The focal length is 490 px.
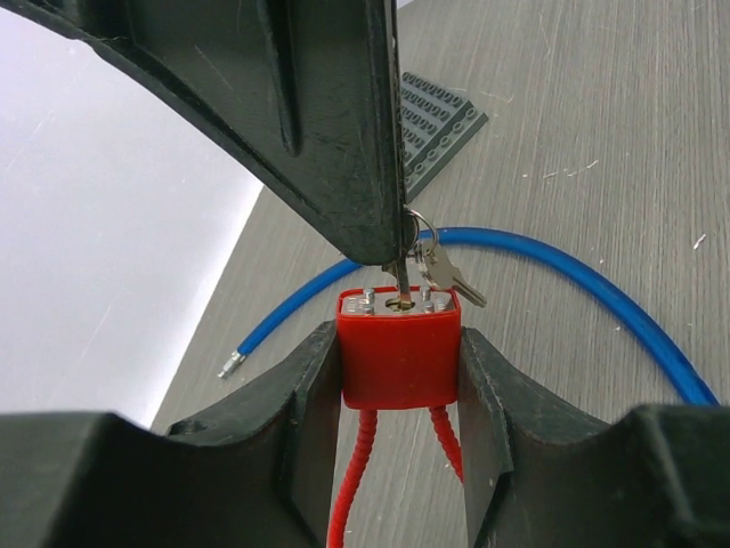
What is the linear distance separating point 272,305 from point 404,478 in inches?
10.21

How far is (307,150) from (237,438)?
7.2 cm

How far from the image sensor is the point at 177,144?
0.645 meters

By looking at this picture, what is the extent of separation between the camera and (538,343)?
278 mm

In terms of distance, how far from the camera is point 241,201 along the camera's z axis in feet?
2.275

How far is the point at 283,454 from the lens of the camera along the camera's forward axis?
7.7 cm

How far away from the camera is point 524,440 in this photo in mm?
63

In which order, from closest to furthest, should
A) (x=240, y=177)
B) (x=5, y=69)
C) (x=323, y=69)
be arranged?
(x=323, y=69)
(x=5, y=69)
(x=240, y=177)

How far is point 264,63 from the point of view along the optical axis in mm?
108

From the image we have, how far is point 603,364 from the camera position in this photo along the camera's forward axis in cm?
24.5

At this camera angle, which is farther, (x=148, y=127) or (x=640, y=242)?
(x=148, y=127)

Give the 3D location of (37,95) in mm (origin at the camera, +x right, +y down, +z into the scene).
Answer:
(-344, -188, 546)

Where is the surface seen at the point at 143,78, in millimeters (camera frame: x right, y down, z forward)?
(-46, -41, 107)

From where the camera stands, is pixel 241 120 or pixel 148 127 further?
pixel 148 127

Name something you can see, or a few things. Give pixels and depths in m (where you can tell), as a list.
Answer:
- ring [421,226]
- grey wooden table [722,137]: 0.260 m
- blue cable [608,291]
- spare key [451,276]: 0.135 m
- thin key [403,285]: 0.134 m
- red padlock [398,354]: 0.131 m

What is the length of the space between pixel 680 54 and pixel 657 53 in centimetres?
1.8

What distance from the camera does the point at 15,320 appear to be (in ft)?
1.682

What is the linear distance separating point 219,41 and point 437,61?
1.574 feet
